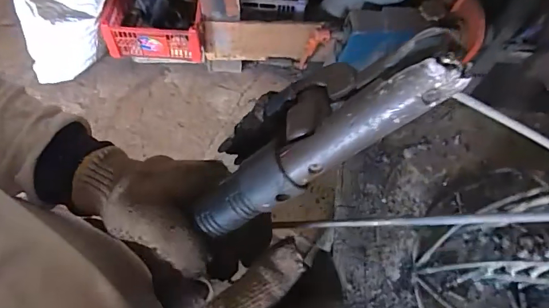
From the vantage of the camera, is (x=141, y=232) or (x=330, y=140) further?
(x=141, y=232)

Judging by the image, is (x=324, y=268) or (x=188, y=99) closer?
(x=324, y=268)

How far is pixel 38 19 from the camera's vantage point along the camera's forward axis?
1.262 m

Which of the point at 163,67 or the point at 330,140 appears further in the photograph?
the point at 163,67

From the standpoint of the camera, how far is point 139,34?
4.408ft

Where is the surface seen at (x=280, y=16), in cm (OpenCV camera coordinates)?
(1.8, -46.3, 144.5)

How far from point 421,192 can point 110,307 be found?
325 mm

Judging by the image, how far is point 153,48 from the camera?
1.397m

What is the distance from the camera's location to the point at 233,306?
253 millimetres

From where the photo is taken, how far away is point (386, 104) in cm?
21.7

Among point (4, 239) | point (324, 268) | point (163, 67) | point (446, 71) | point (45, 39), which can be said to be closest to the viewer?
point (446, 71)

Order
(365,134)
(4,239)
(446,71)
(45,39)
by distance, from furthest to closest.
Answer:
(45,39)
(4,239)
(365,134)
(446,71)

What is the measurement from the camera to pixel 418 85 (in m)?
0.208

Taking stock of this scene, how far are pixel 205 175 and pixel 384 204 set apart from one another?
0.745ft

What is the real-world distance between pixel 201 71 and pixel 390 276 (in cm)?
127.3

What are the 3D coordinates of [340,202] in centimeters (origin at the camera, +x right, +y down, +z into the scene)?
(6.8, 5.0, 45.2)

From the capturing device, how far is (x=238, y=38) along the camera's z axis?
4.666 feet

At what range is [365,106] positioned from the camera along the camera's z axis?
22.2 centimetres

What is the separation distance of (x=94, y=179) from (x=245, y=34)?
1.167 m

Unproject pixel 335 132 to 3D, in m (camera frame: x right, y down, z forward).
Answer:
(0.032, -0.012, 0.232)

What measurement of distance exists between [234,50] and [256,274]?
50.55 inches

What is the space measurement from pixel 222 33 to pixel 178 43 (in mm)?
150

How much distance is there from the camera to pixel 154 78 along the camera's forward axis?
1555 mm
